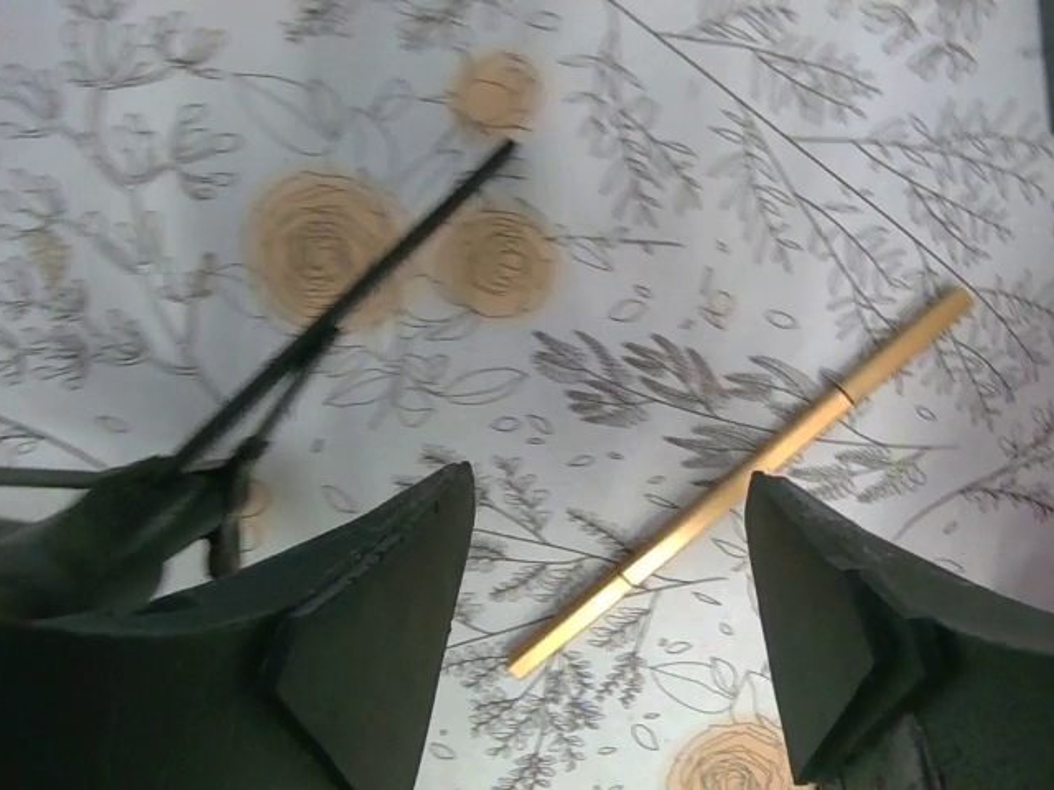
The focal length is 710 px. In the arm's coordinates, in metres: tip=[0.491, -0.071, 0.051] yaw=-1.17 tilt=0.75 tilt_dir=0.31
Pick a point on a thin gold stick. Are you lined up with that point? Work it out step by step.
Thin gold stick: pixel (942, 313)
Where the gripper would land, going straight down: (593, 457)
Offset right in the image ≈ 0.090 m
Offset up in the image ≈ 0.037 m
Image right, in the arm's axes = (cos(yaw), sin(yaw)) = (cos(-1.17), sin(-1.17)) = (0.390, -0.921)
Image up, in the arm's axes = (-sin(yaw), cos(yaw)) = (0.921, 0.390)
Move = offset right × image right + offset up × image up = 0.090 × (0.390, -0.921) + 0.037 × (0.921, 0.390) = (0.069, -0.068) m
Goal = tip + move = (0.491, -0.071) + (0.069, -0.068) = (0.560, -0.139) m
Length of the move = √(0.069² + (-0.068)²) = 0.097 m
Lined up (within 0.02 m)? 0.097 ≥ 0.02, so no
